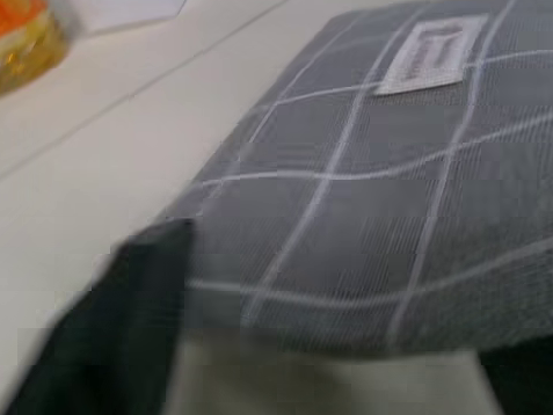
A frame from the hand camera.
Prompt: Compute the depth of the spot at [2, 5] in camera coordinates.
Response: Around 0.275 metres.

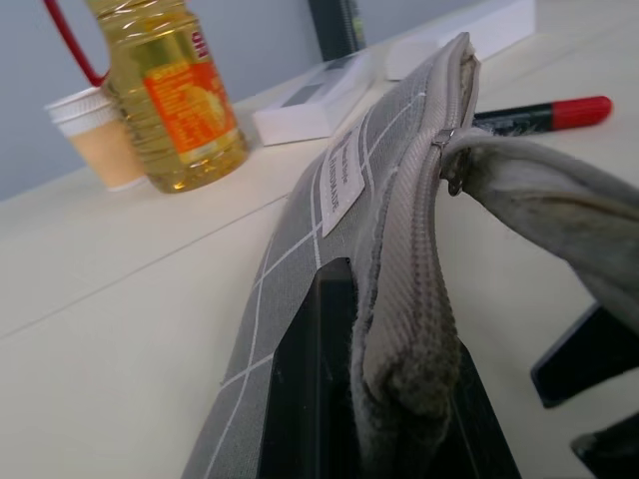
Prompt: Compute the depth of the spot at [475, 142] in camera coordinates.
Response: Around 0.073 metres.

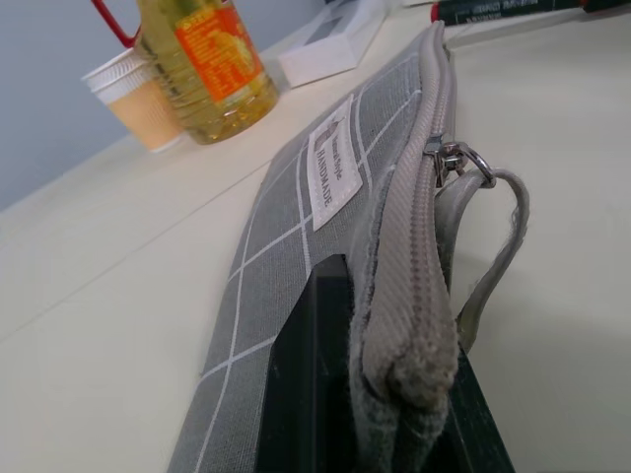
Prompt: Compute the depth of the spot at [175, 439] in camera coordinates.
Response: Around 0.122 metres.

